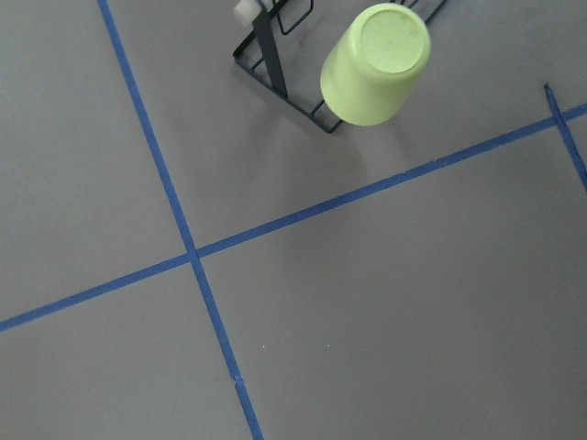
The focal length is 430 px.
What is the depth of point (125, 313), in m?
0.447
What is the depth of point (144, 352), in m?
0.443
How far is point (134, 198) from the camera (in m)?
0.454
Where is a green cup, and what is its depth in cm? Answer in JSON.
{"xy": [371, 69], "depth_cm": 28.6}
